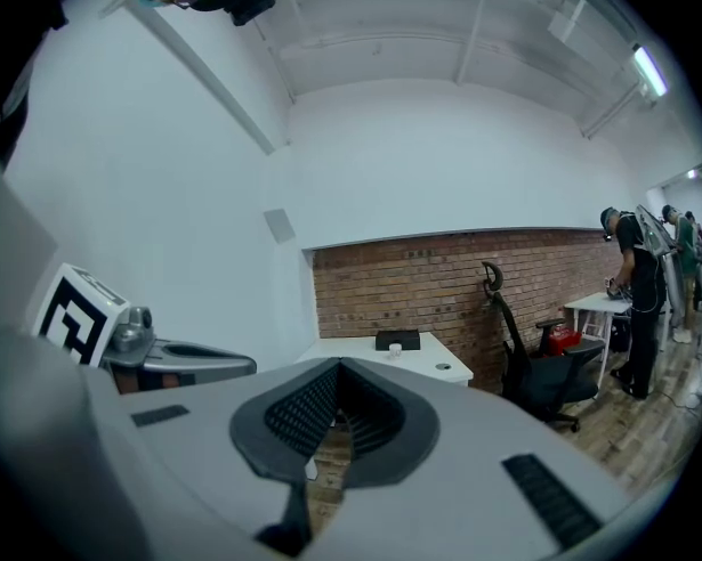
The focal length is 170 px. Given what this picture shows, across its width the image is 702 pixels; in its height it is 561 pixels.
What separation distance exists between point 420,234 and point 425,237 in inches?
5.53

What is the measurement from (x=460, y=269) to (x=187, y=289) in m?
1.51

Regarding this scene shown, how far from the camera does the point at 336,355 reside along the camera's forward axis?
0.92 m

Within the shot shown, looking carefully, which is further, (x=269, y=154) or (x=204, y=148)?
(x=269, y=154)

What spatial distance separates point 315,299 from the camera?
1.26m

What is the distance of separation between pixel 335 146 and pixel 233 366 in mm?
1480

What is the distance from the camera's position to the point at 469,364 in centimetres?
107.7

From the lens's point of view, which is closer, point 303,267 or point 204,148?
point 204,148

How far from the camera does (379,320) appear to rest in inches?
46.79

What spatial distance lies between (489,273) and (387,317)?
72.9 cm

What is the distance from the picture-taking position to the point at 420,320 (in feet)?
3.76

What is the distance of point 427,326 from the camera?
1138mm

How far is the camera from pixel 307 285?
1173mm

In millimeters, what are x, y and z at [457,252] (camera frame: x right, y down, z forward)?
(764, -198, 1125)

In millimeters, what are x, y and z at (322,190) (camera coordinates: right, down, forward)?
(-198, -630, 1114)

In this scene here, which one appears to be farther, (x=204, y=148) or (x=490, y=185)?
(x=490, y=185)

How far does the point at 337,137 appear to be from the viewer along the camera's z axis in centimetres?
111.2

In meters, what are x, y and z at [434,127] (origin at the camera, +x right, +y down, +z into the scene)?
(0.673, -1.210, 1.015)

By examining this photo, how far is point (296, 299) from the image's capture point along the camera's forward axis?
1063mm

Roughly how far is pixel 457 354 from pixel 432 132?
5.523ft

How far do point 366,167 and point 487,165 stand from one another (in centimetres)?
93.5
